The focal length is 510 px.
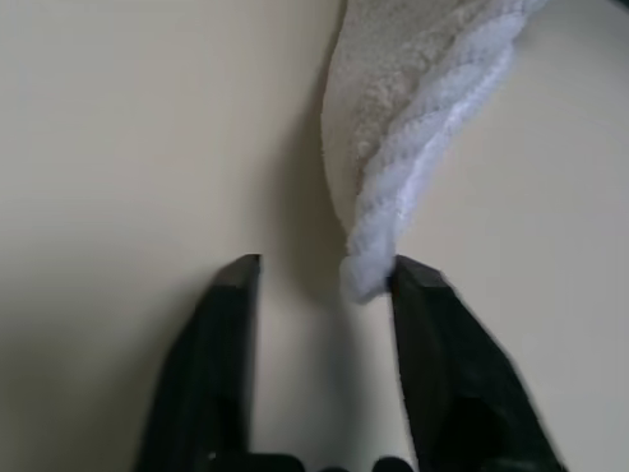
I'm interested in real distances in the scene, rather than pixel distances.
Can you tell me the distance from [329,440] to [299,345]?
0.076 ft

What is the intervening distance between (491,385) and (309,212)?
0.085 m

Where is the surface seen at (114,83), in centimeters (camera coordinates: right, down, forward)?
(-6.2, -4.7, 15.0)

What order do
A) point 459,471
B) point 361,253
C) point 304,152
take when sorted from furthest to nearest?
point 304,152 > point 361,253 > point 459,471

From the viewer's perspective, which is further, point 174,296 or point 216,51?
point 216,51

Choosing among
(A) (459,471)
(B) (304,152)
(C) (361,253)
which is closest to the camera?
(A) (459,471)

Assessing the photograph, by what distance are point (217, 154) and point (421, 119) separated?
6.2 cm

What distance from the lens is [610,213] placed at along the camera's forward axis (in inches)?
7.83

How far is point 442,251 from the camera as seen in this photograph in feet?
0.517

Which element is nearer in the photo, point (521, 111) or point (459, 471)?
point (459, 471)

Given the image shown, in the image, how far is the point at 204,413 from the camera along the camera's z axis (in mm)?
68

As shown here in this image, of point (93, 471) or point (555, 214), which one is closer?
point (93, 471)

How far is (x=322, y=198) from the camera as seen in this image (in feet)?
0.511

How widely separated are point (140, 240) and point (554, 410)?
4.79 inches

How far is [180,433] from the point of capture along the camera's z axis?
0.065 meters

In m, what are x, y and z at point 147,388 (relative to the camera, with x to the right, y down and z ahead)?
(-0.037, 0.034, 0.110)

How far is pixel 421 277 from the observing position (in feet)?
0.329

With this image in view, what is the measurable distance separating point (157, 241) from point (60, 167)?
0.110 feet

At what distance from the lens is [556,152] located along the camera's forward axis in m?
0.208

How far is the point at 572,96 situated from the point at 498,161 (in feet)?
0.264

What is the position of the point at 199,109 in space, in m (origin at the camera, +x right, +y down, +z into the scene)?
(-0.036, -0.040, 0.155)

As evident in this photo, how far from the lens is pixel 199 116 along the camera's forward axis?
0.153 meters

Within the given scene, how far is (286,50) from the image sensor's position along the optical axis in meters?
0.185
